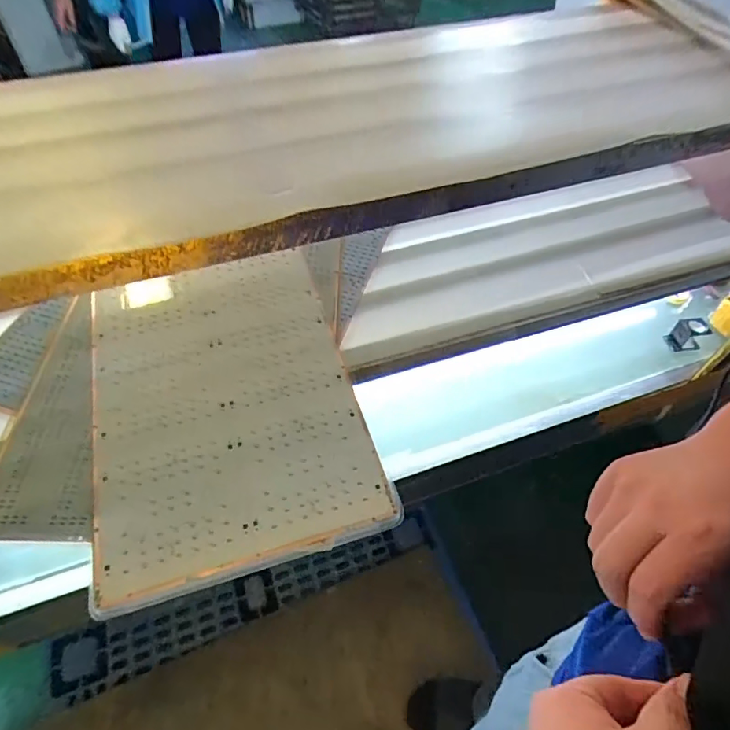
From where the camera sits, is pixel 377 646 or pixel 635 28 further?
pixel 377 646

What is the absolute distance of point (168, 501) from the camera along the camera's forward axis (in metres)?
0.419

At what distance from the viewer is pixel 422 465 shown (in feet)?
2.543

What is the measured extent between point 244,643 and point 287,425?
0.841 metres

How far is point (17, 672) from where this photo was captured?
1177mm

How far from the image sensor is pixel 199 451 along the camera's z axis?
0.447 metres

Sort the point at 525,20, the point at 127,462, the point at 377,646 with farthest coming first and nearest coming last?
the point at 377,646
the point at 525,20
the point at 127,462

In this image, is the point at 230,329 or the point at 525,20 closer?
the point at 230,329

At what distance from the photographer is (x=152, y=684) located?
1.032 meters

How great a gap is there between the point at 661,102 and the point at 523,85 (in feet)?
0.450

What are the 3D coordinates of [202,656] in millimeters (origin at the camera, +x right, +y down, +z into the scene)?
(-350, 628, 1056)

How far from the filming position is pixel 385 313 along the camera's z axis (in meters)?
0.558

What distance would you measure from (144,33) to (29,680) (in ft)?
6.469

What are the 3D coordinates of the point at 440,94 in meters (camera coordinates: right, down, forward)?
(0.079, -0.282, 0.512)

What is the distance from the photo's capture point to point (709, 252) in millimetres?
650

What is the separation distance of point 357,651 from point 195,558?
0.875 meters

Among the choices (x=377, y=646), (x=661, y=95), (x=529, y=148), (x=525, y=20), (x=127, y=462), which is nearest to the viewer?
(x=529, y=148)

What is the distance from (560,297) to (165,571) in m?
0.509

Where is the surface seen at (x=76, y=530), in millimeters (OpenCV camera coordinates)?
(-238, 137, 406)

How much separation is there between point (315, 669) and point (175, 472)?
33.81 inches

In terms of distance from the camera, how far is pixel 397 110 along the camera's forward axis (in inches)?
18.18

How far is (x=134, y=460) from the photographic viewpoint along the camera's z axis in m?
0.440

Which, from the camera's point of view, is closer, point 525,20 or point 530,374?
point 525,20
